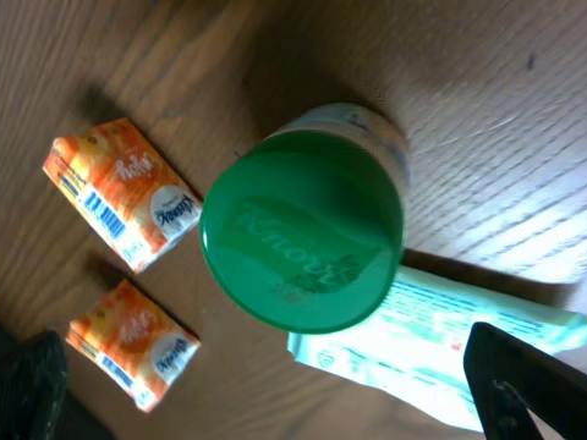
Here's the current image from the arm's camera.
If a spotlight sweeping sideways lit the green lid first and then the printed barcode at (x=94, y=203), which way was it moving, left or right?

Left.

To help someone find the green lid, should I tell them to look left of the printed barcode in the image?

No.

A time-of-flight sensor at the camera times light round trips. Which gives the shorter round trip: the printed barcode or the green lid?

The green lid.

